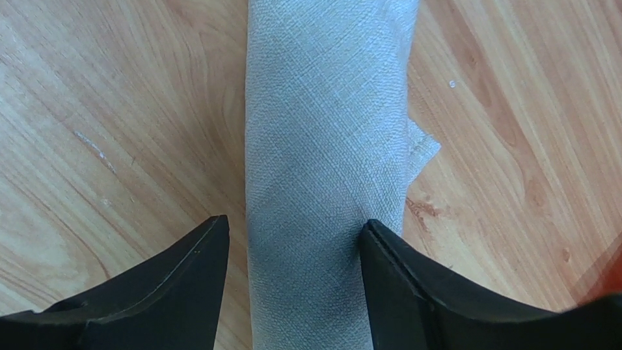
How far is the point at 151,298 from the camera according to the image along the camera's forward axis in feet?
0.26

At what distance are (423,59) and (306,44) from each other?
7.6cm

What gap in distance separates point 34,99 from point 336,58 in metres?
0.10

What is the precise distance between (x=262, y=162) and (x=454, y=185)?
0.11 meters

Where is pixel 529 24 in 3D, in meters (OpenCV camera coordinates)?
(0.108, -0.074, 0.210)

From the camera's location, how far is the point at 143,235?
151mm

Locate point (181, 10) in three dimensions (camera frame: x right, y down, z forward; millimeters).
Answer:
(-45, -57, 145)

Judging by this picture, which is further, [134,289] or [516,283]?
[516,283]

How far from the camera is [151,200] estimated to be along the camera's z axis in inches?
5.93

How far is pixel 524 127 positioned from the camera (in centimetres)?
21.9

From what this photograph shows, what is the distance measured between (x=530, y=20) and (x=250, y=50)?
15.0 centimetres

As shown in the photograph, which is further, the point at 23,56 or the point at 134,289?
the point at 23,56

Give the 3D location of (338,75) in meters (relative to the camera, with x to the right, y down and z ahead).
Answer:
(0.009, -0.032, 0.135)

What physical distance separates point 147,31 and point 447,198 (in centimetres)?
15.1

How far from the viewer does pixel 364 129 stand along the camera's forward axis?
13.9 centimetres

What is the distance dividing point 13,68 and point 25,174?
34 mm

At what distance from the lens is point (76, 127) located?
0.14m

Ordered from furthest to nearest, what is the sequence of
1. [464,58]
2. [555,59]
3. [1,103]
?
[555,59] → [464,58] → [1,103]

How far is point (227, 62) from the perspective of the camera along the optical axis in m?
0.15

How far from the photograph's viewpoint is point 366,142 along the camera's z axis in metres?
0.14

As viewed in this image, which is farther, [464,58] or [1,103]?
[464,58]

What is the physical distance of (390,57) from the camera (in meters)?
0.14

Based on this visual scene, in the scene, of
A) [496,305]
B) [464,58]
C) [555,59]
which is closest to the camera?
[496,305]
